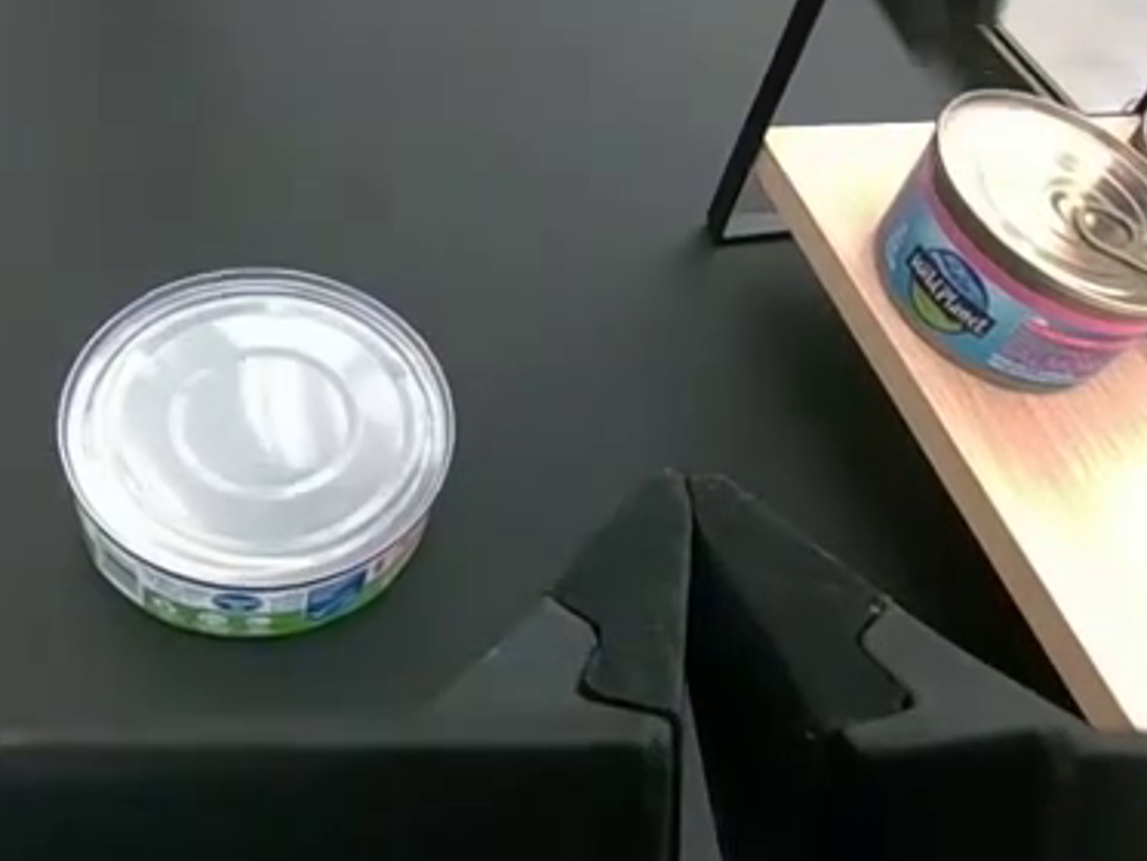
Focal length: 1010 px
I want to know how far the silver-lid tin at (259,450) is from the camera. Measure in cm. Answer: 21.9 cm.
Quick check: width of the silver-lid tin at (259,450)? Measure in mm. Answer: That'd be about 81 mm.
